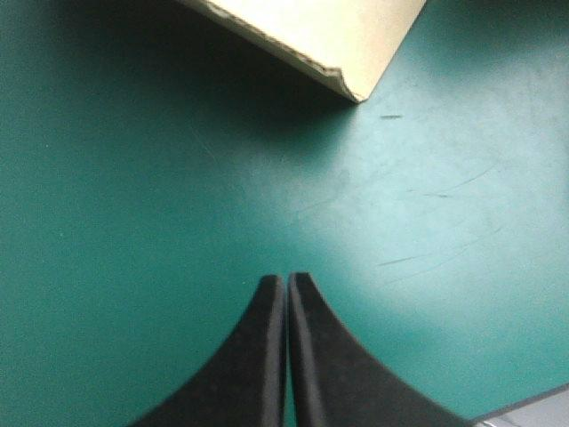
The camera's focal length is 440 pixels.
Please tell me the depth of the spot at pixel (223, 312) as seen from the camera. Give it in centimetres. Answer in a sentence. The spot at pixel (223, 312) sits 18.9 cm from the camera.
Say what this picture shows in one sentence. A scuffed green surface seen up close, with part of a tan, cardboard-like object at the top and a dark pointed shape at the bottom.
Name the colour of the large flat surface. Dark green
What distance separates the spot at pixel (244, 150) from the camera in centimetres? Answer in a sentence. The depth of the spot at pixel (244, 150) is 19.5 cm.
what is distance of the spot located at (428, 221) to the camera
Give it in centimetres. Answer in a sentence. The spot located at (428, 221) is at a depth of 18.4 cm.
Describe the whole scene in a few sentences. A smooth green surface with a few dark scuff marks fills most of the view. Part of a tan, cardboard-like object with a raised edge comes in from the top. A dark, tapered shape, probably part of the gripper, points up from the bottom edge, and a small pale area shows past the surface at the bottom right.
